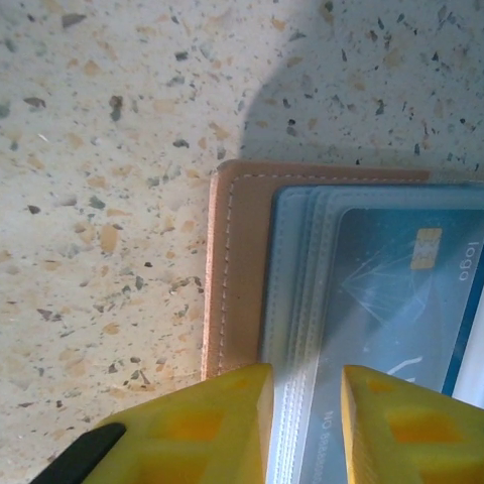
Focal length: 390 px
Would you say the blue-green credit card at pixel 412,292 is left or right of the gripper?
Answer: Right.
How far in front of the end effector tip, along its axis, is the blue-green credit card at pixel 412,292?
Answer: 1.7 cm.
